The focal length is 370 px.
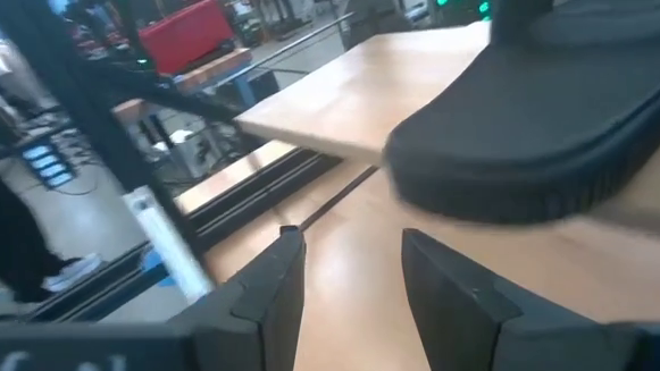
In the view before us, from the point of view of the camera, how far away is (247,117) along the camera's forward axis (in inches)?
13.23

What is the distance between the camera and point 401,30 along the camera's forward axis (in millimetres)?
470

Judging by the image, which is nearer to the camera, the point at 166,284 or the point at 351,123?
the point at 351,123

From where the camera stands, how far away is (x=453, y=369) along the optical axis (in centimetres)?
7.4

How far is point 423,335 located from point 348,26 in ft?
1.510

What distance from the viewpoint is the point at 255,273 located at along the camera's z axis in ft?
0.240

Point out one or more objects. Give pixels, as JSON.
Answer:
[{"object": "black slide", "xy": [554, 115]}]

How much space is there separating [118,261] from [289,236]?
1.362 ft

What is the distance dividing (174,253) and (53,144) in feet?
4.899

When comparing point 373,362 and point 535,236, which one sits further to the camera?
point 535,236

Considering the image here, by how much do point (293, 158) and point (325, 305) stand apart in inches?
9.25

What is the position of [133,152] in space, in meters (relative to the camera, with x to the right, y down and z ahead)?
(-0.199, -0.034, 0.369)

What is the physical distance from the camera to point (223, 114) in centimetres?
40.1

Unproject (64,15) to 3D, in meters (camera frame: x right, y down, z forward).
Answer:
(-0.230, -0.147, 0.311)

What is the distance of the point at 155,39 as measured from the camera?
1.722 meters

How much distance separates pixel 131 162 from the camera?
0.369 meters

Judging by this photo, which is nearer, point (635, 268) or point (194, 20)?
point (635, 268)

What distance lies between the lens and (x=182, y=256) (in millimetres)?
363
